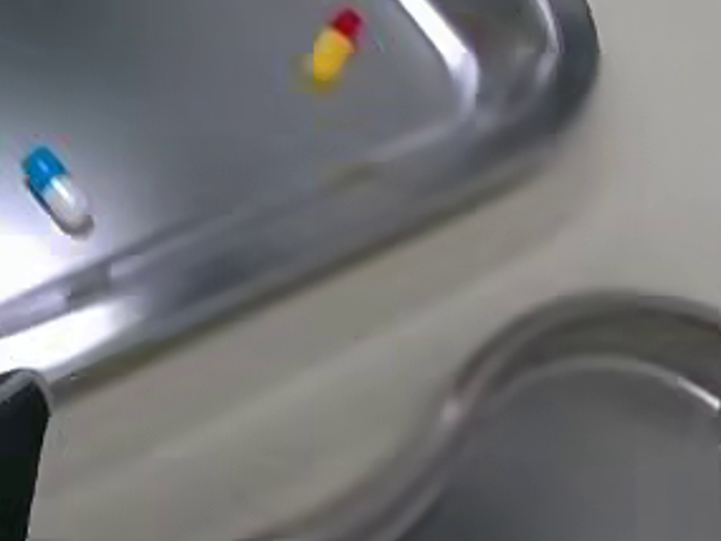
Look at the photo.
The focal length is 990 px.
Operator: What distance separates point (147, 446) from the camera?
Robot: approx. 19.4 cm
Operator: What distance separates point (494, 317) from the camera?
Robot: approx. 22.8 cm
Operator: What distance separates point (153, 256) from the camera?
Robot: approx. 21.6 cm
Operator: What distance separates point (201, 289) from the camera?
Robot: approx. 18.7 cm
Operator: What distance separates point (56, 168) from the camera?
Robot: approx. 21.7 cm
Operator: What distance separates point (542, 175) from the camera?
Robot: approx. 25.2 cm
